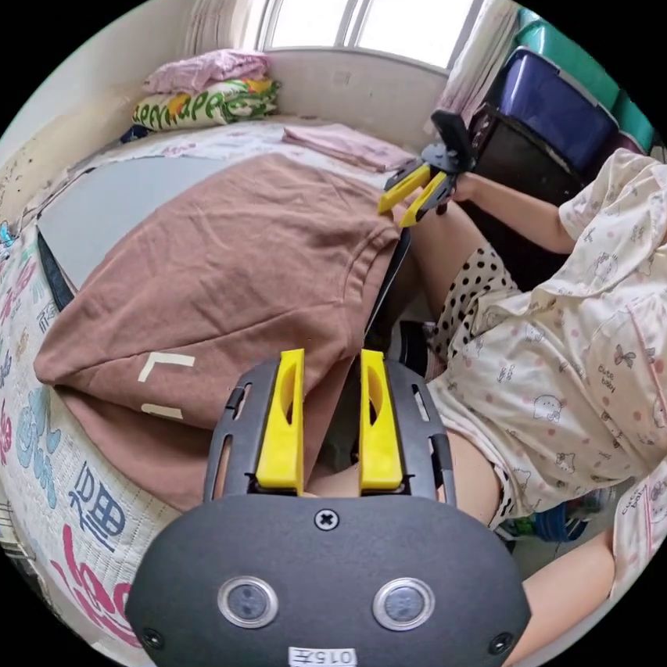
From where this photo was taken, how far away is point column 225, row 287?
Answer: 11.3 in
So how far is point column 335, row 347 from point column 432, row 301?
Answer: 18.0 in
Would you say point column 432, row 301 or point column 161, row 272 is farther from the camera?
Answer: point column 432, row 301
